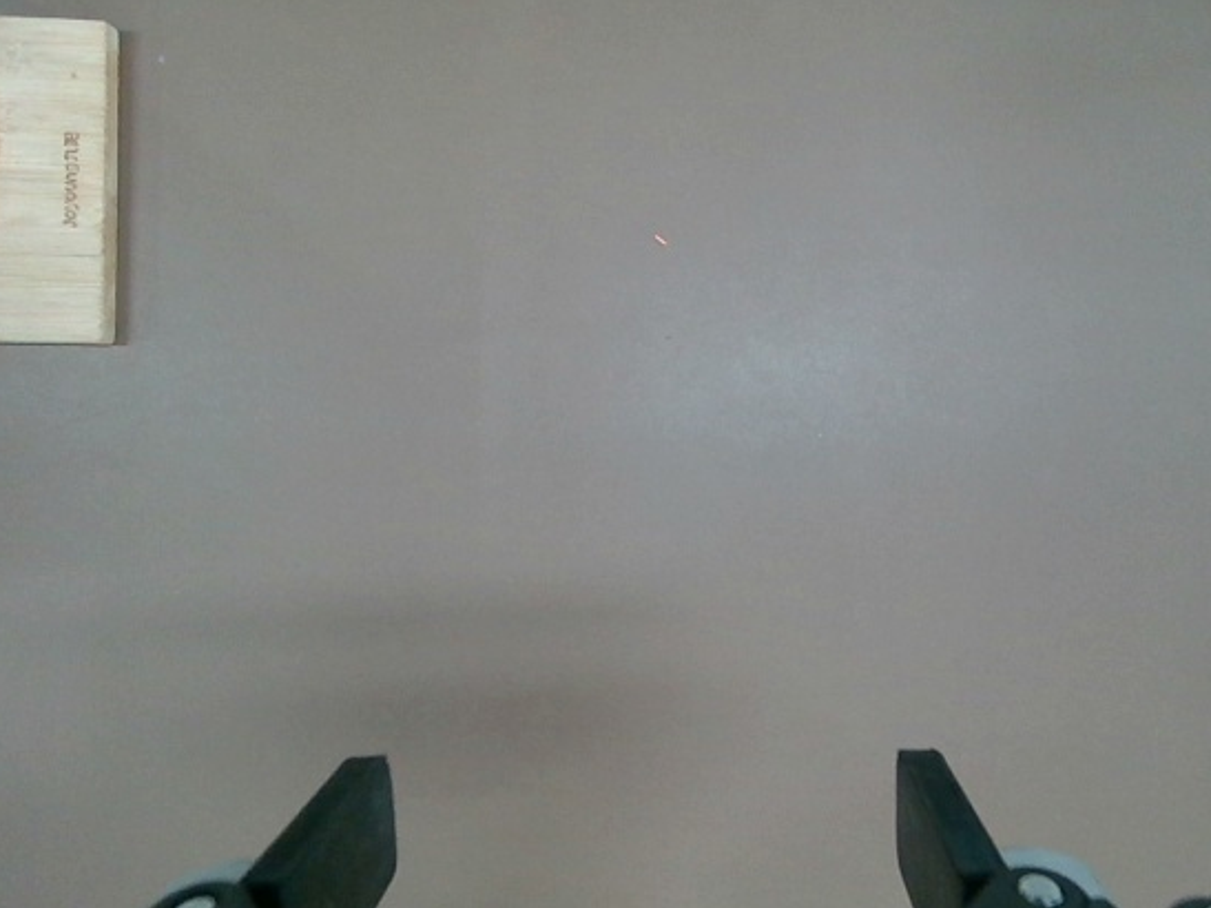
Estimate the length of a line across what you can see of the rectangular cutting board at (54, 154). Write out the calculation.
Real size ≈ 23.8 cm
Edge pixels: (54, 21), (54, 342)
Apparent size = 342 − 21 = 321 px
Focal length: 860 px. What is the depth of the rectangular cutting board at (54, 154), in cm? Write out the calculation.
Distance = focal length × real size / apparent size = 860 × 23.8 / 321 = 63.8 cm
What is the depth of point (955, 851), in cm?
11.6
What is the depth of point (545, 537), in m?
0.662
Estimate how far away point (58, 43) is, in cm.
63.1
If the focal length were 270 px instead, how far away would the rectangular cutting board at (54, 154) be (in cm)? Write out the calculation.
Distance = focal length × real size / apparent size = 270 × 23.8 / 321 = 20.0 cm
